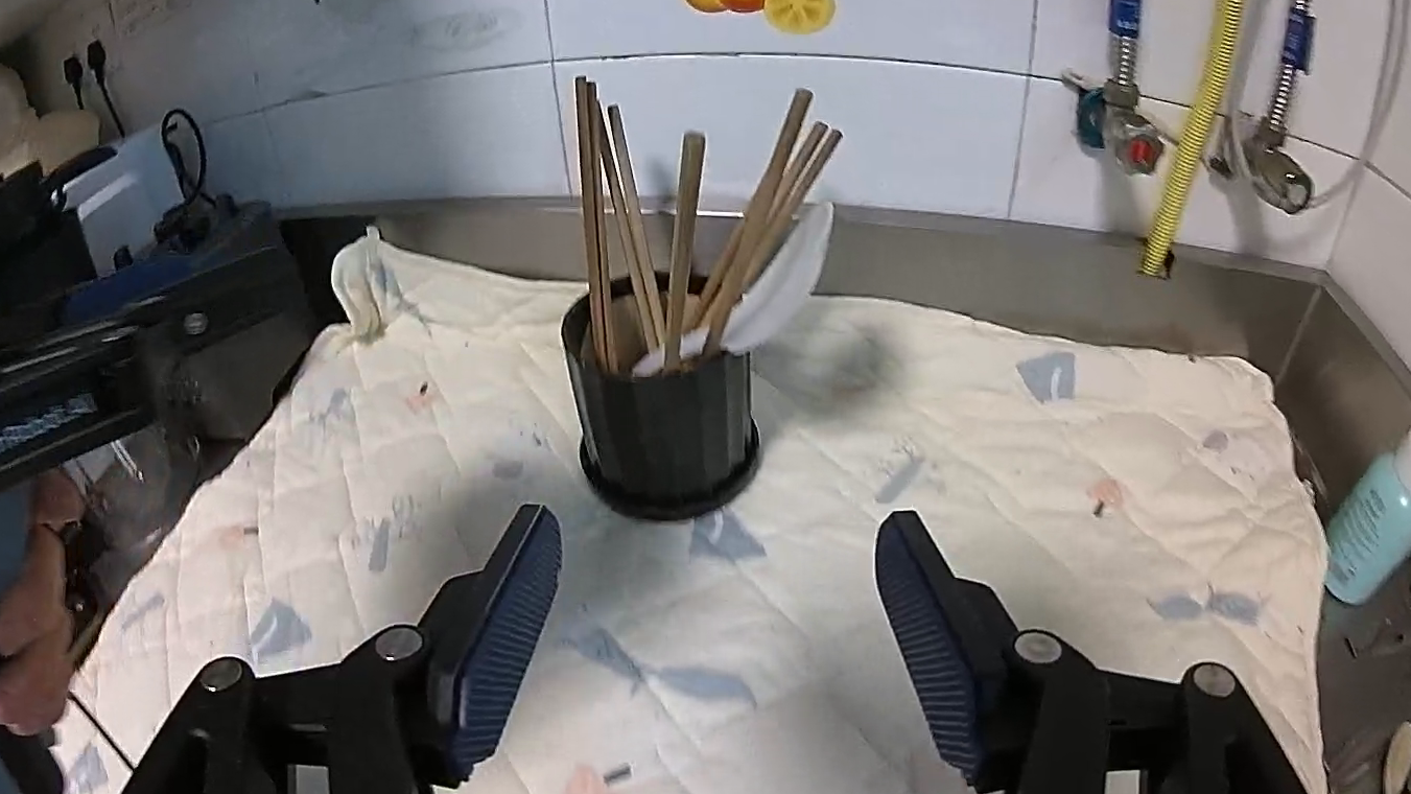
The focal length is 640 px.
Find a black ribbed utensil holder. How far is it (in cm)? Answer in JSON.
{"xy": [667, 447], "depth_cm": 33.9}
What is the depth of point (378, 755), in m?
0.054
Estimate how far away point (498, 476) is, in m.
0.400
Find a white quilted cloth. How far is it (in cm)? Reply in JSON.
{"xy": [720, 787], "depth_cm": 24.0}
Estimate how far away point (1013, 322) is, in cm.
44.1
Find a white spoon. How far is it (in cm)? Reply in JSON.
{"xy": [790, 278], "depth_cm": 27.5}
